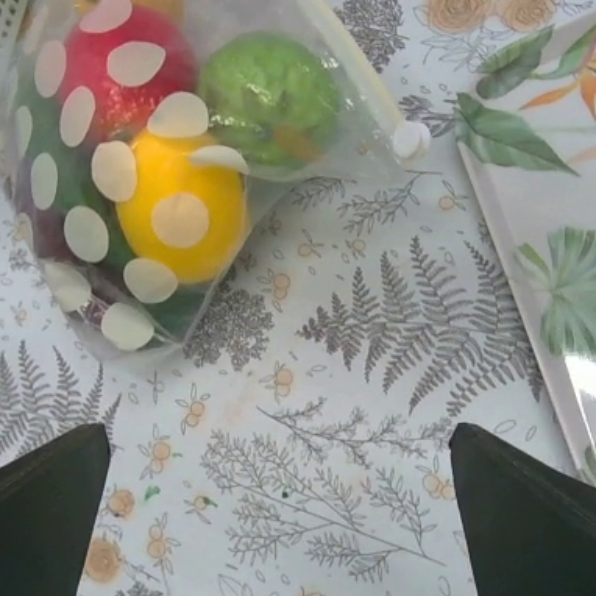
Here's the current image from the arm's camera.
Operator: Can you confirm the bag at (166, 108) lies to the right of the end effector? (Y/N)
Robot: N
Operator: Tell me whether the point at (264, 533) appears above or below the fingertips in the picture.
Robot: below
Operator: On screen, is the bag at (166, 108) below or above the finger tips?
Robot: above
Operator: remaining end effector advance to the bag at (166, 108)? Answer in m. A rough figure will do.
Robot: 0.20
